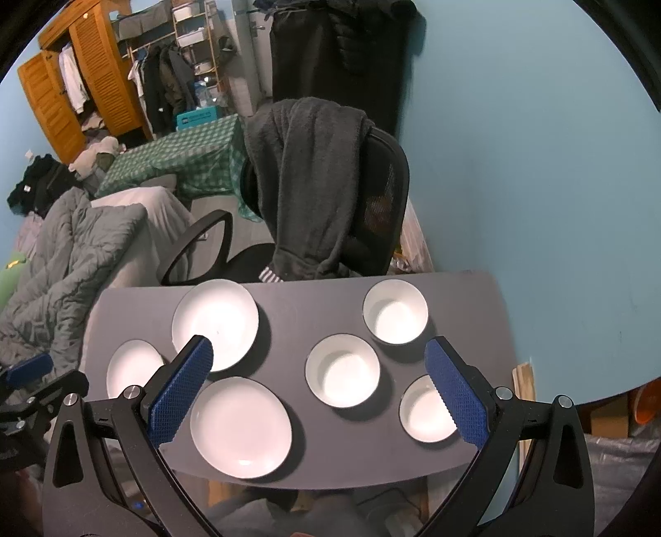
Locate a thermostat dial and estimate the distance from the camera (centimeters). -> I don't see a thermostat dial.
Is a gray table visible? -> yep
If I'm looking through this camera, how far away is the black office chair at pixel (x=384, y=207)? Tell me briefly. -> Roughly 45.5 cm from the viewpoint.
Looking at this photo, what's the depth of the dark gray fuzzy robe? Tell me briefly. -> The dark gray fuzzy robe sits about 52.4 cm away.
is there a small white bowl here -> yep
